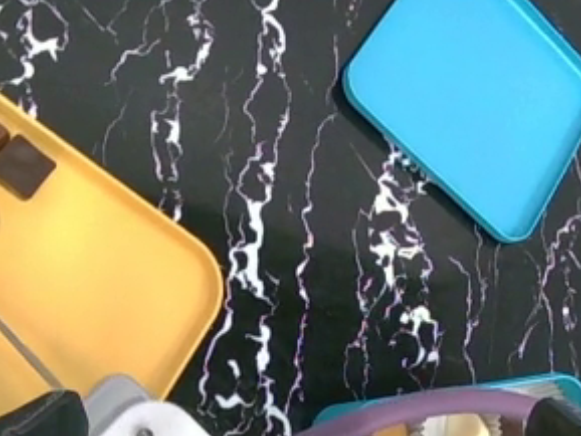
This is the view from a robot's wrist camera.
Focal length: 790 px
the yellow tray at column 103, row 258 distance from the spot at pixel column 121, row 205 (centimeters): 3.4
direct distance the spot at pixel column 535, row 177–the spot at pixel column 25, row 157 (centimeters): 37.8
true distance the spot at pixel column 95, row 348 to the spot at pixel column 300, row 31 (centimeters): 26.1
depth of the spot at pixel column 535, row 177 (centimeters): 61.3
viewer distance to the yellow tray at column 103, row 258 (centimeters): 45.8
